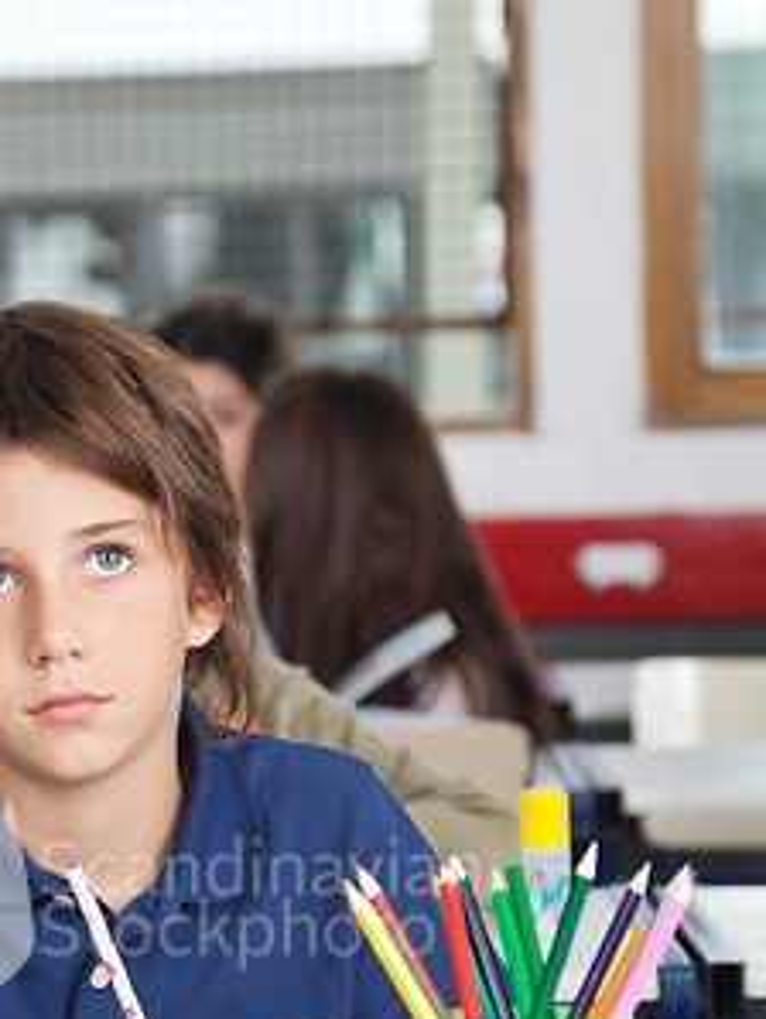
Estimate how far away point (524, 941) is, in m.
1.815
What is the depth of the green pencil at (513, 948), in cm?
179.7
